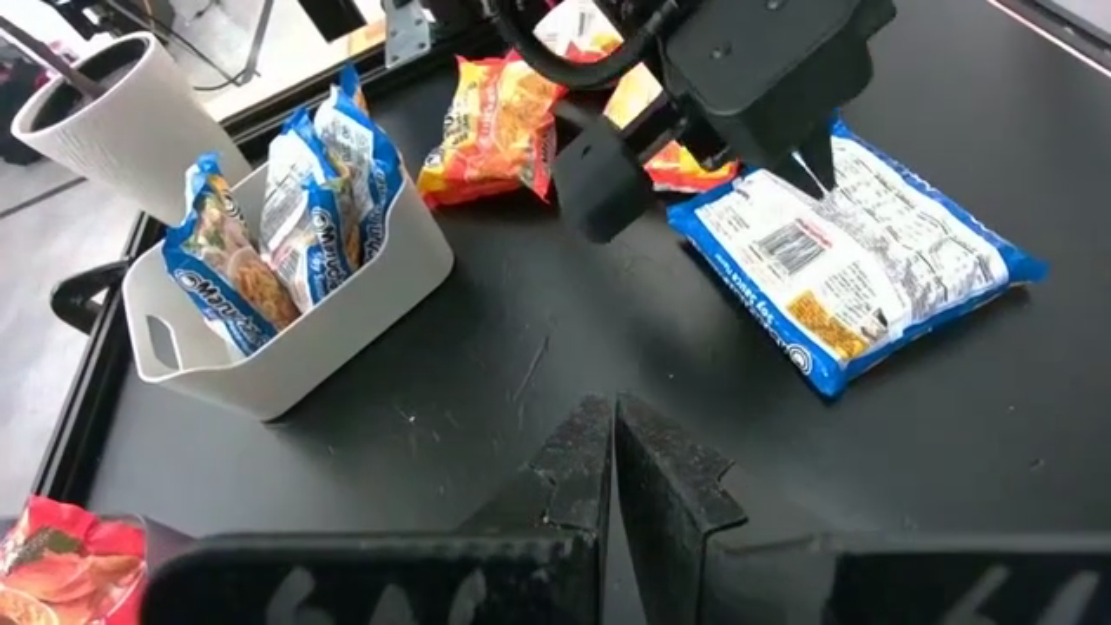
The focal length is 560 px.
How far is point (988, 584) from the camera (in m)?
0.036
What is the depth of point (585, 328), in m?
0.334
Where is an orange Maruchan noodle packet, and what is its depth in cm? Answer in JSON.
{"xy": [492, 157], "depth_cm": 39.8}
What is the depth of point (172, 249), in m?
0.289
